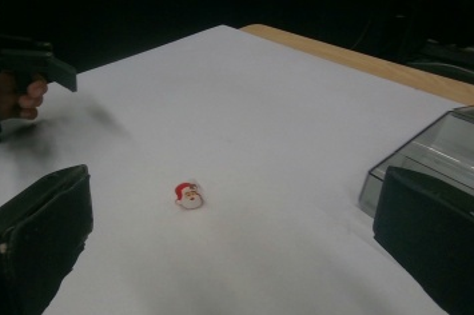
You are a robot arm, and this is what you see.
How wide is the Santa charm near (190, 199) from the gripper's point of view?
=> About 2 cm.
